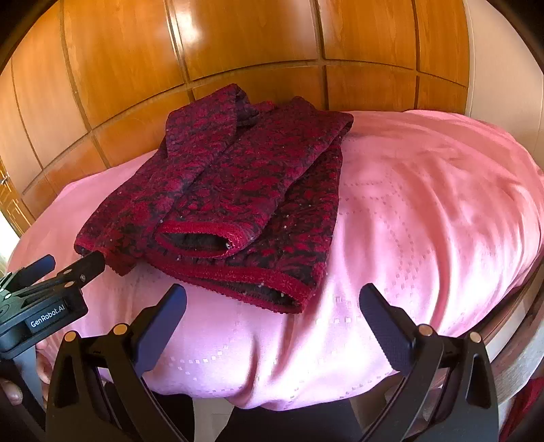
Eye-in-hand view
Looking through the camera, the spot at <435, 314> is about thirteen centimetres away.
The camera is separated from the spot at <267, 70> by forty-seven centimetres.
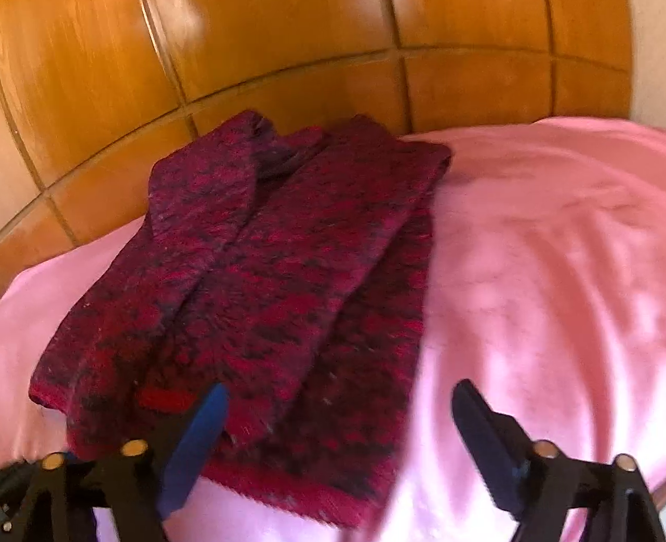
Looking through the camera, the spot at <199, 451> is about eight centimetres away.
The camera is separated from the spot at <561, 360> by fifteen centimetres.
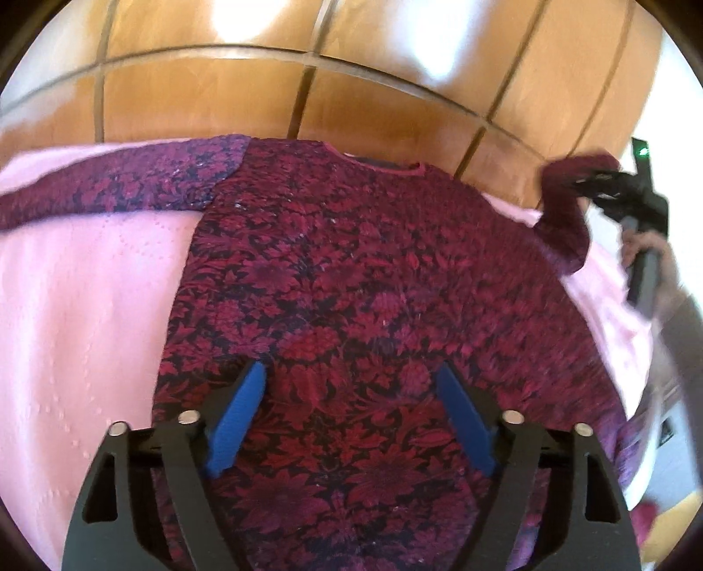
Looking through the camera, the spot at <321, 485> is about nine centimetres away.
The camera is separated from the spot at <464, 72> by thirty-seven centimetres.
